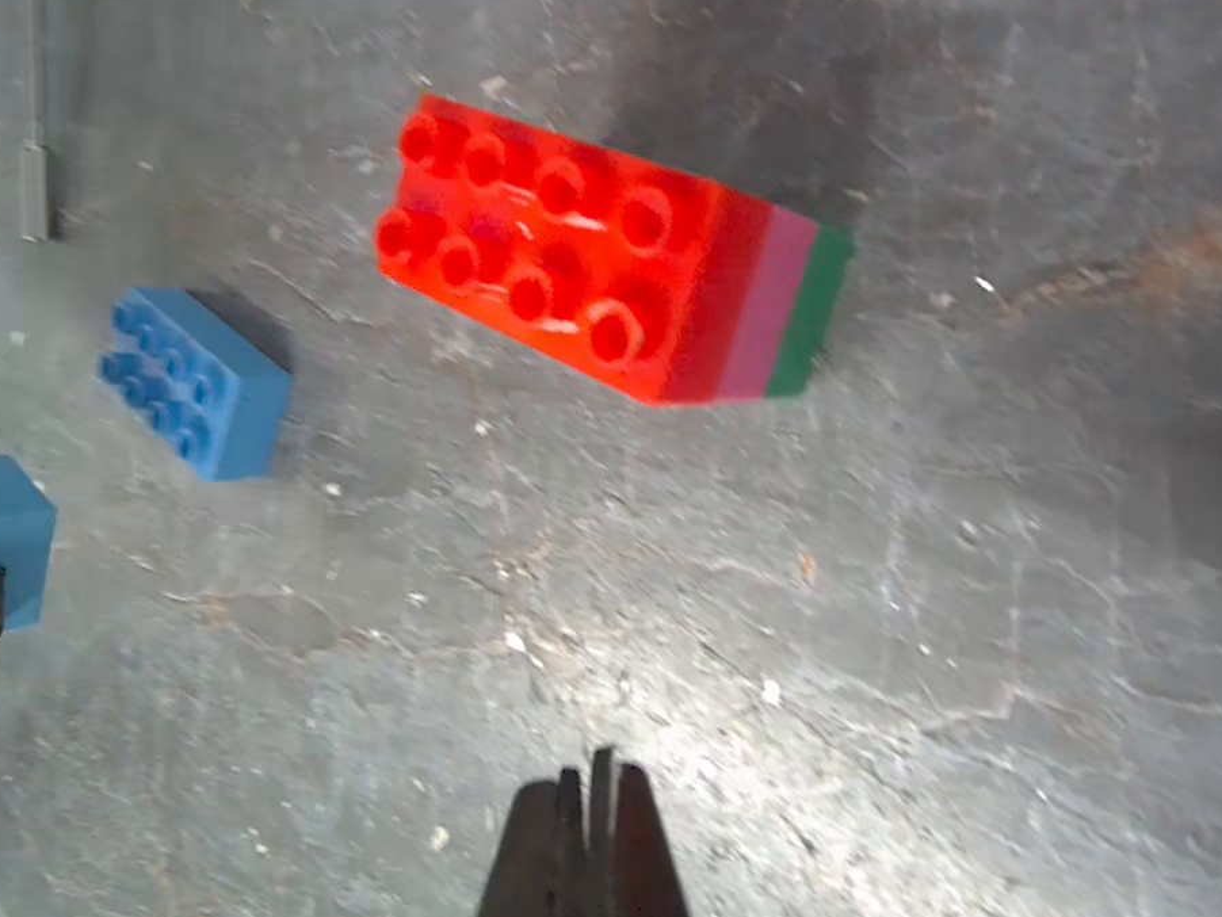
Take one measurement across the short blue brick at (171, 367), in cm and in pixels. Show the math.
True span ≈ 6.4 cm
Edges: (112, 320), (272, 448)
Span in pixels = √((272 - 112)² + (448 - 320)²) = 205 px
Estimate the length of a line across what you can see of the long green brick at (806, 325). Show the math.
True span ≈ 3.0 cm
Edges: (783, 396), (839, 230)
Span in pixels = √((839 - 783)² + (396 - 230)²) = 175 px
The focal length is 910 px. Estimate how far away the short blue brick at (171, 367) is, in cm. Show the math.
Distance = focal length × true span / span in pixels = 910 × 6.4 / 205 = 28.4 cm
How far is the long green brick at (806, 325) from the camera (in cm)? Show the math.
Distance = focal length × true span / span in pixels = 910 × 3.0 / 175 = 15.6 cm
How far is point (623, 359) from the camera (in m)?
0.132
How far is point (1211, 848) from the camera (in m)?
0.139
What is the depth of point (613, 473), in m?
0.204
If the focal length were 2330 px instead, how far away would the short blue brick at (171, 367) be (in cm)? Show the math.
Distance = focal length × true span / span in pixels = 2330 × 6.4 / 205 = 72.7 cm
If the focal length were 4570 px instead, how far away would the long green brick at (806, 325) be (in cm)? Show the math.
Distance = focal length × true span / span in pixels = 4570 × 3.0 / 175 = 78.3 cm
